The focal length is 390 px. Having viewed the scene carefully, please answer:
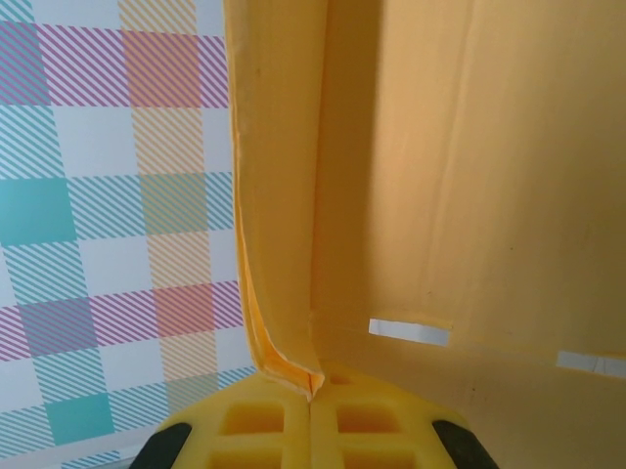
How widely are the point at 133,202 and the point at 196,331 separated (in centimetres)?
23.1

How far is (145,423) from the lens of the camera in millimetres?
656

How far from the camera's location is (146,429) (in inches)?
26.03

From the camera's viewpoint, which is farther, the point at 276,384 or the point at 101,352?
the point at 101,352

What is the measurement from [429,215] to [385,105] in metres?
0.029

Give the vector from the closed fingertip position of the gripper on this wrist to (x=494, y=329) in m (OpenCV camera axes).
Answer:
(0.047, -0.011, 0.004)

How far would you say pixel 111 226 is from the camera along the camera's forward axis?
52.7 cm

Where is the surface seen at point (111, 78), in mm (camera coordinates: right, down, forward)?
(-240, -193, 467)

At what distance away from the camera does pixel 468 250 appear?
0.096 meters

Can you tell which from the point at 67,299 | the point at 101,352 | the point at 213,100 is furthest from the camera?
the point at 101,352

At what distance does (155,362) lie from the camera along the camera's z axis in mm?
621

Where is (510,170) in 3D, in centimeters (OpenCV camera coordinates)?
(4.9, -1.6, 9.2)

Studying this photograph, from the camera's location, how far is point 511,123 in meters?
0.090

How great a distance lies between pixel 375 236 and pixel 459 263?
22 millimetres

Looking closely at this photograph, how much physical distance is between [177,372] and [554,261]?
0.652m

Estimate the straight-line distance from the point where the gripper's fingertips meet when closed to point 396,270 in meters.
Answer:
0.035

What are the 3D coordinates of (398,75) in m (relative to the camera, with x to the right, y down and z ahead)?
(0.022, -0.039, 0.093)

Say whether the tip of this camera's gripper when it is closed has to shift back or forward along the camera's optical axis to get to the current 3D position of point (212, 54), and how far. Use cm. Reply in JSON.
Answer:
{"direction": "forward", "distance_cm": 39.8}

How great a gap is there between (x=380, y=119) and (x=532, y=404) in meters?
0.082

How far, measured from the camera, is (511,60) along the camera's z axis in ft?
0.289

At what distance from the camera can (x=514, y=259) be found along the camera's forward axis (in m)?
0.095

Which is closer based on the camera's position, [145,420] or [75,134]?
[75,134]

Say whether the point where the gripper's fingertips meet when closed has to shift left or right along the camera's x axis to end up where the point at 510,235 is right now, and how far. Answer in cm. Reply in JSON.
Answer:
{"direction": "right", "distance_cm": 4.9}

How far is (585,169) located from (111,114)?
52.0 centimetres

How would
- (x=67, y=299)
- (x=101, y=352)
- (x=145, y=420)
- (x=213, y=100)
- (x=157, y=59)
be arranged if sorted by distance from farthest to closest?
(x=145, y=420)
(x=101, y=352)
(x=67, y=299)
(x=213, y=100)
(x=157, y=59)

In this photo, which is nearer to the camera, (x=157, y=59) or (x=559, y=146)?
(x=559, y=146)

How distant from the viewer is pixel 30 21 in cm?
42.6
